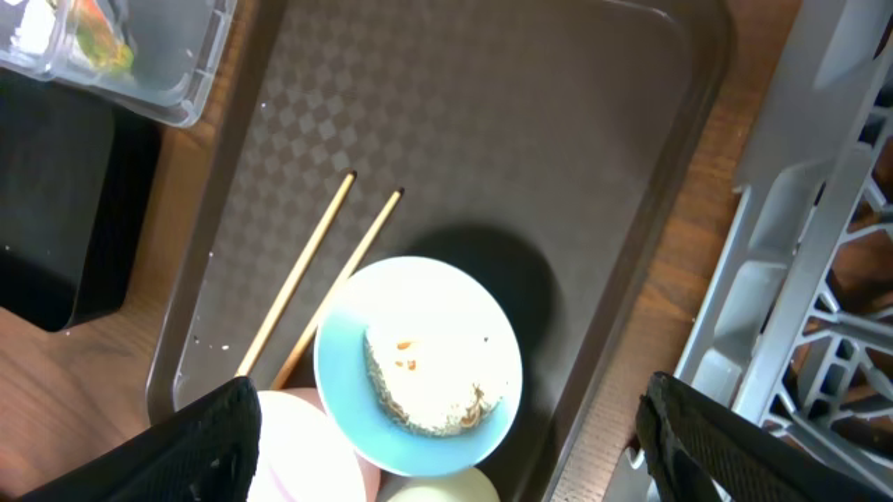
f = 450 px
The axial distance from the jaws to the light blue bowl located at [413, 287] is 168 mm.
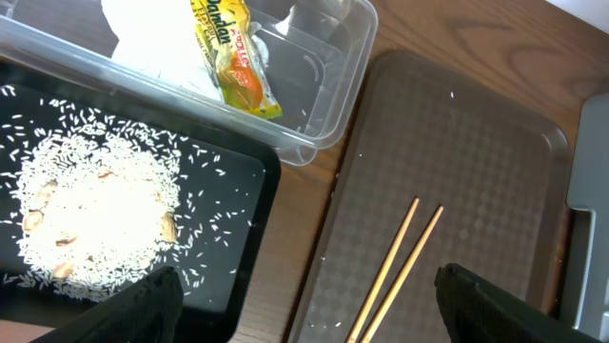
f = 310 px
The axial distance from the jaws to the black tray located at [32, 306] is 113 mm.
